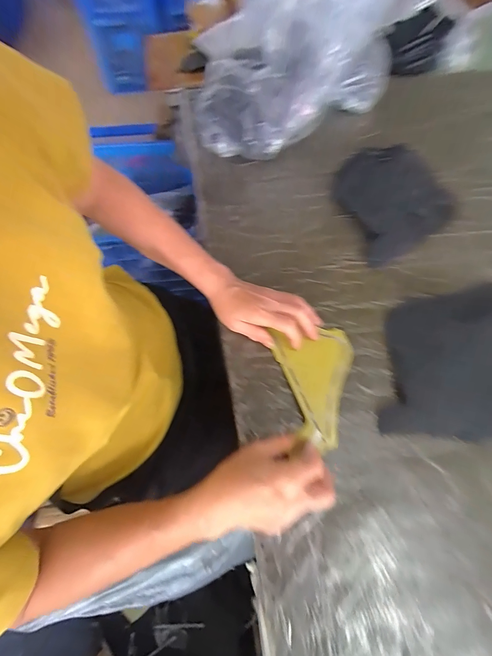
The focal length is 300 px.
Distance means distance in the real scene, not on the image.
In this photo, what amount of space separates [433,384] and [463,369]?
4.3cm

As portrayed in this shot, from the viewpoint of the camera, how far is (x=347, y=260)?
48.8 cm

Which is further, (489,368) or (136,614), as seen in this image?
(136,614)

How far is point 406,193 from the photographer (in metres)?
0.50

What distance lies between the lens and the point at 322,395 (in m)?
0.37

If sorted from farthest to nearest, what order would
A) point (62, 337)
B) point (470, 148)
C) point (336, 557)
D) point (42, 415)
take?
point (470, 148), point (336, 557), point (62, 337), point (42, 415)

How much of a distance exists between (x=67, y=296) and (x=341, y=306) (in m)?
0.35

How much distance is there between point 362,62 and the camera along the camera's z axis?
599 mm

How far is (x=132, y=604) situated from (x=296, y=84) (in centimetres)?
83.0

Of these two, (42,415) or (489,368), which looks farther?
(489,368)

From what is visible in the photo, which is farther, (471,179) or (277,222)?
(471,179)

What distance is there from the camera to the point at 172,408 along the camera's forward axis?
402 millimetres

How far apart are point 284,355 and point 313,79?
47.9 centimetres

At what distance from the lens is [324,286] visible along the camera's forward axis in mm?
462

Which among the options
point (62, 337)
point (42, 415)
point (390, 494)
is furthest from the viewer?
point (390, 494)

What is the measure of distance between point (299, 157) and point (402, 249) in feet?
0.91

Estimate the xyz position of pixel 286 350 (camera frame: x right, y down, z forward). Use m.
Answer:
(0.054, 0.030, 0.403)

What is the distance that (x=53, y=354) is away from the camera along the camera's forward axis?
0.24 metres

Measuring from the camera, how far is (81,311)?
0.26 metres

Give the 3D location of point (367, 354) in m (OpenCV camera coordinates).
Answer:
(0.166, 0.037, 0.410)

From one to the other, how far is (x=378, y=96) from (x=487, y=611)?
881mm

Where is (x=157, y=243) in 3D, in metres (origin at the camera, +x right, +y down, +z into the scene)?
(-0.115, -0.110, 0.391)

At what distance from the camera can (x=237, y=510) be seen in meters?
0.28
